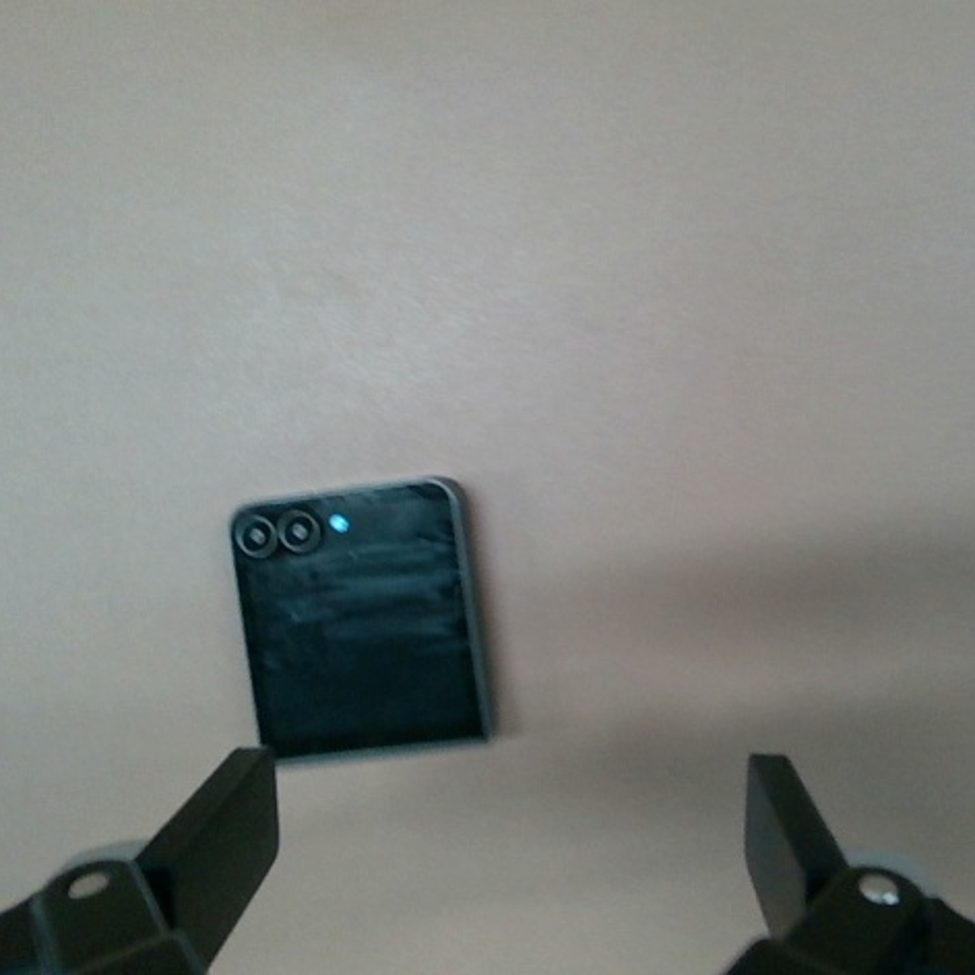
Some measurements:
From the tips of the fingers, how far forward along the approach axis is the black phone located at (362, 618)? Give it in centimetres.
8.7 centimetres

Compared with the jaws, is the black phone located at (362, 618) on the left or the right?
left

